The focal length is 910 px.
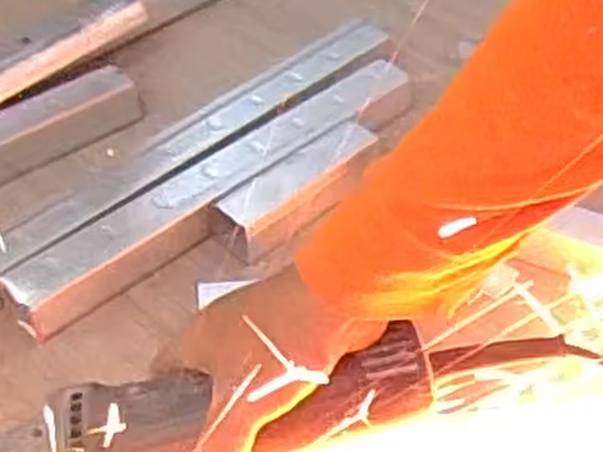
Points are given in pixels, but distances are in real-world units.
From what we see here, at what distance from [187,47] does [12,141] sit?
19.3 centimetres

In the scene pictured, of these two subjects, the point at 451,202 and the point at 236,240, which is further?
the point at 236,240

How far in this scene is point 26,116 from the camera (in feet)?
2.423

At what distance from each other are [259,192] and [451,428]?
0.796ft

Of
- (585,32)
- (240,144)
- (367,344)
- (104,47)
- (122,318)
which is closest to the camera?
(585,32)

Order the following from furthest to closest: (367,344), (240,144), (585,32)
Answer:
(240,144) → (367,344) → (585,32)

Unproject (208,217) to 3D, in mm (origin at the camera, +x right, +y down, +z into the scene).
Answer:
(-67, -6, 660)

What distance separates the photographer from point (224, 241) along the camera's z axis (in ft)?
2.195

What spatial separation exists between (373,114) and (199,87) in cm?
17.2

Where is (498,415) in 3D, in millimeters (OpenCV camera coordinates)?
(120, 115, 540)

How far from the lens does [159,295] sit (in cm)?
65.4

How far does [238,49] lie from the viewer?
0.869 metres

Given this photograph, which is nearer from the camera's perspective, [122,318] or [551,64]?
[551,64]

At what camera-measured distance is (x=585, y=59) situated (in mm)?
358

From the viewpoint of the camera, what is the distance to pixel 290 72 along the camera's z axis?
773 millimetres

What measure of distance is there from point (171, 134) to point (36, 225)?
0.426ft

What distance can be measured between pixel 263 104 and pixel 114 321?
0.225m

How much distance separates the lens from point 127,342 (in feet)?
2.062

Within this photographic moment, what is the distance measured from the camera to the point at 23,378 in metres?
0.608

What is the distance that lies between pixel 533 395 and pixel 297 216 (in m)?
0.229

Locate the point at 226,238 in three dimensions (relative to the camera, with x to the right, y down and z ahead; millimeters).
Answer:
(-55, 9, 669)

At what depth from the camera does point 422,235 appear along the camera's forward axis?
1.291 feet

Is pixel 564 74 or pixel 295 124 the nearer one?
pixel 564 74
